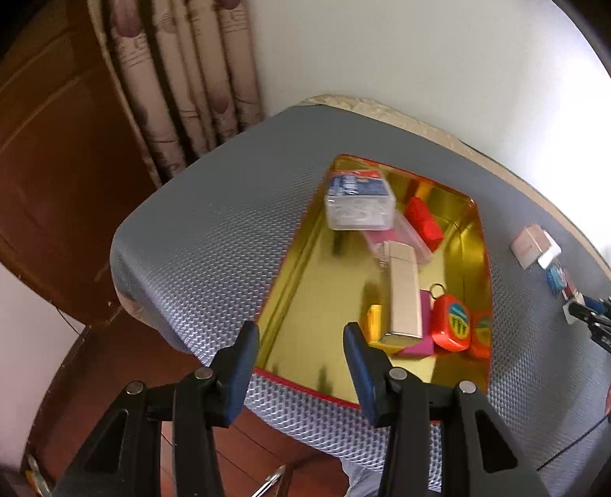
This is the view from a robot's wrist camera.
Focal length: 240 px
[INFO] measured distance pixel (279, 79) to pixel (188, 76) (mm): 273
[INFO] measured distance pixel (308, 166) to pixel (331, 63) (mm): 397
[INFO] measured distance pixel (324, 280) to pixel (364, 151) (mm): 250
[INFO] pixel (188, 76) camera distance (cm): 46.0
